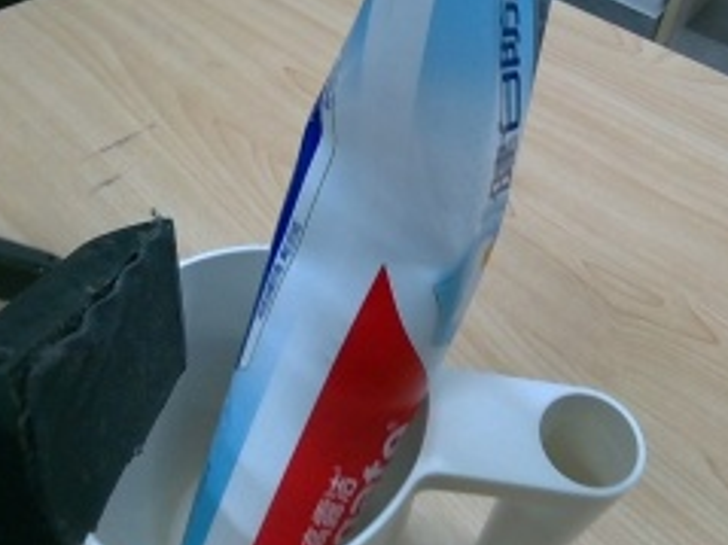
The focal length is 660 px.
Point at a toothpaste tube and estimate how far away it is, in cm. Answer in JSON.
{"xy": [400, 181], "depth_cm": 10.6}
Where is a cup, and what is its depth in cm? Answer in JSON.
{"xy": [528, 443], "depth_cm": 12.8}
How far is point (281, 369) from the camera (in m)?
0.123
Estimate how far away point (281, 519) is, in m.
0.124
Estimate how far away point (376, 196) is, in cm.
10.8
